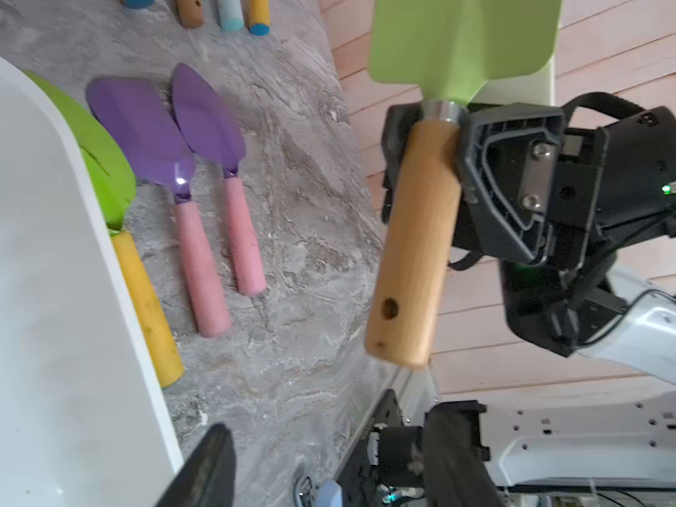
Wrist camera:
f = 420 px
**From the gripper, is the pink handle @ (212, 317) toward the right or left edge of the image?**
left

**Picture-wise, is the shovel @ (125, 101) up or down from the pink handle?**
up

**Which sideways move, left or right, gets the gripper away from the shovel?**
right

